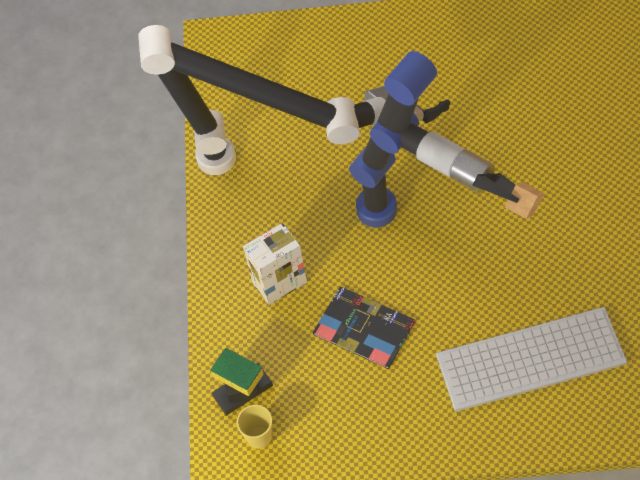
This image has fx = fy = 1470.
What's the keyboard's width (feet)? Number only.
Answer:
0.4
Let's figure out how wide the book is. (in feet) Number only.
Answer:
0.4
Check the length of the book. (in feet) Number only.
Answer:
0.6
